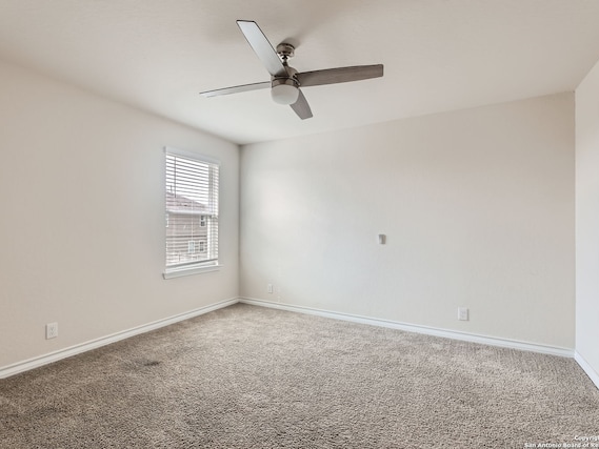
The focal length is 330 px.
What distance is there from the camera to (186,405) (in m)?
2.09

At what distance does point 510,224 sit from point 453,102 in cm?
131

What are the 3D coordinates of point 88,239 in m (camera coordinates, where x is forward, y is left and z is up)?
(2.95, 1.96, -0.14)

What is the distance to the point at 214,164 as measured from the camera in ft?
14.5

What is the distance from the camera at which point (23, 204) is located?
2.48 meters

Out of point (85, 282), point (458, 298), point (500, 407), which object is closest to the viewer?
point (500, 407)

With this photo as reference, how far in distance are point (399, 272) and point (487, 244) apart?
3.03ft

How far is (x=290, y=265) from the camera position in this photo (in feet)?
14.8

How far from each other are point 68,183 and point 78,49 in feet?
3.70

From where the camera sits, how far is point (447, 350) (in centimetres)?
315

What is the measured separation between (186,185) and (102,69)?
5.46ft

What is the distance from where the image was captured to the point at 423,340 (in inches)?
135

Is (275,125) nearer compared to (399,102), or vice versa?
(399,102)

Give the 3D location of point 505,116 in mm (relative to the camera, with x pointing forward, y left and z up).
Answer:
(3273, -1998, 1054)

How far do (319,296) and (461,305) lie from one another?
5.38 ft

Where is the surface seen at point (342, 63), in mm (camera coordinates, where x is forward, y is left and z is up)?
(2505, -324, 1225)

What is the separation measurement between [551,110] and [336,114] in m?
1.96

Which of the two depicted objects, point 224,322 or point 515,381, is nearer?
point 515,381

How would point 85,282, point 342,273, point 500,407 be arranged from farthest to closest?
point 342,273, point 85,282, point 500,407

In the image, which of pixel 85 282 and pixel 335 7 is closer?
pixel 335 7

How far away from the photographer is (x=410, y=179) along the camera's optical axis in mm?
3725

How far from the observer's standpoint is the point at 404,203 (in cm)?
376

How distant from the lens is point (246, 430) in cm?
185
